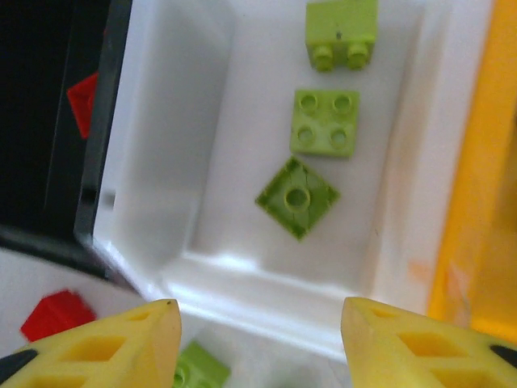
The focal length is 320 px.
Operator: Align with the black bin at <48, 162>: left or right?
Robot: Left
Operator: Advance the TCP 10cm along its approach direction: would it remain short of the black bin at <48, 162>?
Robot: Yes
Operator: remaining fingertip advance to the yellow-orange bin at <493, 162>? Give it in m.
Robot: 0.017m
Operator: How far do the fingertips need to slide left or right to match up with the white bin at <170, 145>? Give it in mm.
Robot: Left: 41mm
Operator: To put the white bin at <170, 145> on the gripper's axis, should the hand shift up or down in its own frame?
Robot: Up
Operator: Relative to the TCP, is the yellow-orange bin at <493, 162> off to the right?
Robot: Yes
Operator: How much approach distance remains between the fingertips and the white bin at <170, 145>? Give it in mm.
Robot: 73mm
